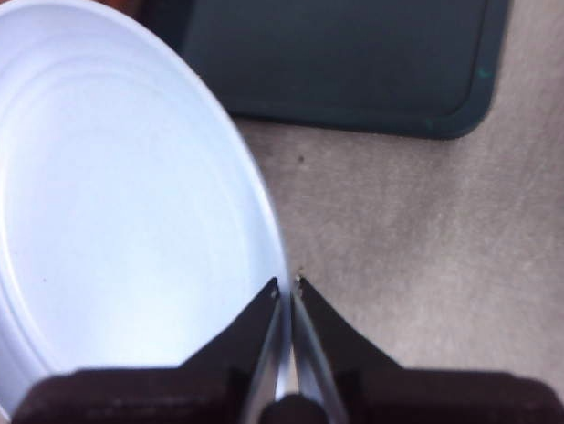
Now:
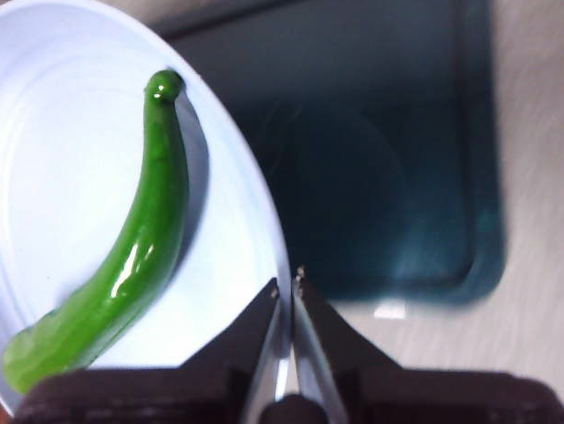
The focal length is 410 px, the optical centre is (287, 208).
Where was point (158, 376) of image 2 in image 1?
on the gripper
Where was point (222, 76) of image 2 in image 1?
out of view
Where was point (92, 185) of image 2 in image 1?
out of view
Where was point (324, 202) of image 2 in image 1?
[365, 55]
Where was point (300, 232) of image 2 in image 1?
[339, 75]
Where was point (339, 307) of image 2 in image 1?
[350, 138]
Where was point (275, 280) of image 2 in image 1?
on the gripper
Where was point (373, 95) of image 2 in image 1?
out of view
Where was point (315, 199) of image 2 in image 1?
[359, 51]
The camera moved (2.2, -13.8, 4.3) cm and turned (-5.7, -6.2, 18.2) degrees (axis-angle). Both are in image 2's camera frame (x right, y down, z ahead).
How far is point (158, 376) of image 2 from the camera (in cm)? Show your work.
Same point in image 1: it moves with the camera, so can't triangulate
Estimated depth ≈ 5.7 cm
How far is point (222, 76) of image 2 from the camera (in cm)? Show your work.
Same point in image 1: out of view, so can't triangulate
Estimated depth ≈ 23.0 cm
